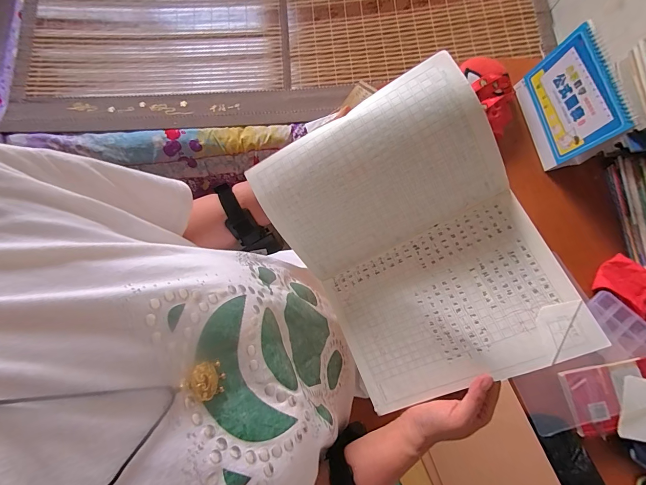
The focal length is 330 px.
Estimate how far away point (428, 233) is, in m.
0.352
